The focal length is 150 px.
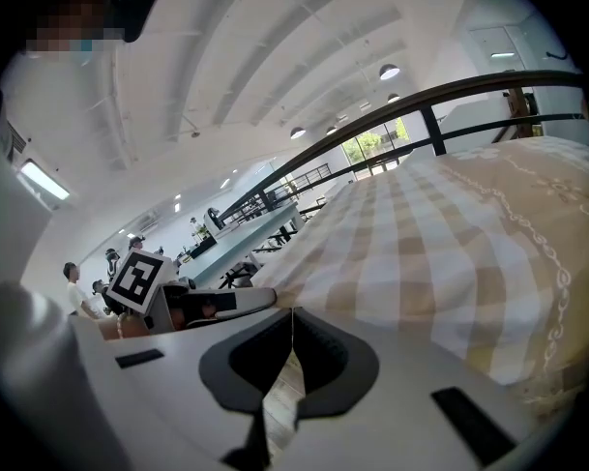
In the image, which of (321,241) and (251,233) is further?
(251,233)

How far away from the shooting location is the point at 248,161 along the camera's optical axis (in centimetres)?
431.9

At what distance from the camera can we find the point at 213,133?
3494mm

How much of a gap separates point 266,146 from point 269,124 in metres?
1.035

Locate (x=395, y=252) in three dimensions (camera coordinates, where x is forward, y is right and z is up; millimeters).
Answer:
(163, 127, -21)

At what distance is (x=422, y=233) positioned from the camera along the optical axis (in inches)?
6.39

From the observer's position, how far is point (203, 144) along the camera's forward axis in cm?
334.8

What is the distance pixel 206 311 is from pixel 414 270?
22.0 cm

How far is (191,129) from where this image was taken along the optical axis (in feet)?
9.178

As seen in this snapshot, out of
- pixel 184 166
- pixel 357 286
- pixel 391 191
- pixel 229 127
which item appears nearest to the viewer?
pixel 357 286

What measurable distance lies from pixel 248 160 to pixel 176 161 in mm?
2110

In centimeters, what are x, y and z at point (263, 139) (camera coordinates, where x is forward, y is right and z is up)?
(463.7, -109.0, 340.9)

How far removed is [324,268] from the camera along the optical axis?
213mm

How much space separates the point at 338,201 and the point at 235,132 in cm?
509.9

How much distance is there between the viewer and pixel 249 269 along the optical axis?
2.215 metres

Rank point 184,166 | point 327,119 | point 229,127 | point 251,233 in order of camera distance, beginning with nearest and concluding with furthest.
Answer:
point 251,233, point 184,166, point 229,127, point 327,119

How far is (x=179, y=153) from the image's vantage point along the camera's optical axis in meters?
2.937

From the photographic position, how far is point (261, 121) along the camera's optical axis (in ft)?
14.358

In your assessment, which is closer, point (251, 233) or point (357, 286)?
point (357, 286)

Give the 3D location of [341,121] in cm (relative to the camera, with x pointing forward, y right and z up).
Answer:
(509.3, 197.6, 476.3)

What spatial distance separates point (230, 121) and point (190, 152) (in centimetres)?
159.5

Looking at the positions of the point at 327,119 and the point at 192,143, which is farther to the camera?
the point at 327,119

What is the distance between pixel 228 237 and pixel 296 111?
5760 millimetres
